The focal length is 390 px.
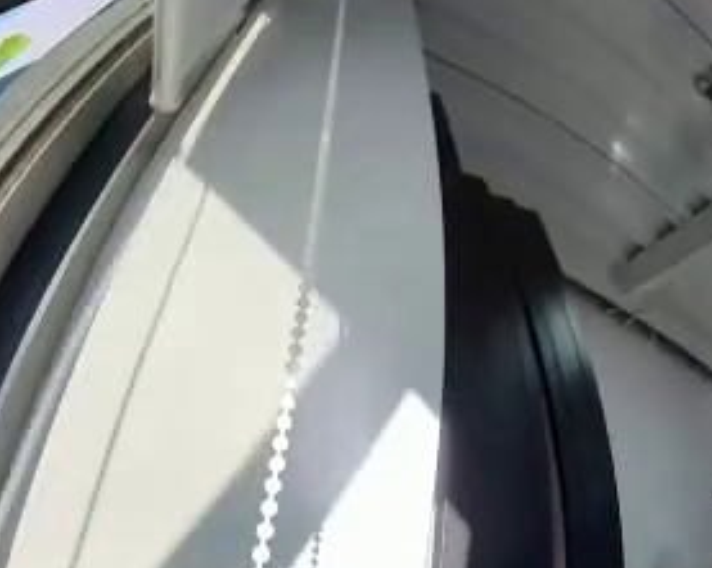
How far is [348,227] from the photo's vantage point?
314 millimetres

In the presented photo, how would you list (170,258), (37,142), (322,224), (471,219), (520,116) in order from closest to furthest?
1. (37,142)
2. (170,258)
3. (322,224)
4. (471,219)
5. (520,116)

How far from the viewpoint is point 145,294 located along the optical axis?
217 mm

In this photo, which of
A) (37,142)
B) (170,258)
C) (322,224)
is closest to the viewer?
(37,142)

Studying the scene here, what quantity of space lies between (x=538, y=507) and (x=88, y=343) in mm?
543

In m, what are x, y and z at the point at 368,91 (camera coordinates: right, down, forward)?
(0.022, -0.223, 0.460)

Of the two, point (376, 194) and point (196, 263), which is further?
point (376, 194)

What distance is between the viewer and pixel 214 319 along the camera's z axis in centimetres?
22.6

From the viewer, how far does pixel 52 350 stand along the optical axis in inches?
6.73

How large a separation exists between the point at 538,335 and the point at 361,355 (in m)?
0.47

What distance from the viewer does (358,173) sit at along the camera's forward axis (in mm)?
359

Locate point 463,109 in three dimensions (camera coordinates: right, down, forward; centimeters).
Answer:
(52.0, -82.0, 188.9)

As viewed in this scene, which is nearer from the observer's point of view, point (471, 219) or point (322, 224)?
point (322, 224)

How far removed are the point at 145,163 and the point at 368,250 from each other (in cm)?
18.2

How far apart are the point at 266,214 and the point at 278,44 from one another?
0.977 ft

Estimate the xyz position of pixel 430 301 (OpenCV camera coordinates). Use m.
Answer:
(0.056, 0.013, 0.305)

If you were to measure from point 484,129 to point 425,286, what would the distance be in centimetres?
188.9

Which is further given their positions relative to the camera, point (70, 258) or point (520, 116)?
point (520, 116)

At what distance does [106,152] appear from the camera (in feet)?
0.74

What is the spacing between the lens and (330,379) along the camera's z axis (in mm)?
236

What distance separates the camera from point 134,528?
0.476 feet

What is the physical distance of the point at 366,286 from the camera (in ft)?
0.94

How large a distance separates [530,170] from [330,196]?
2.04m
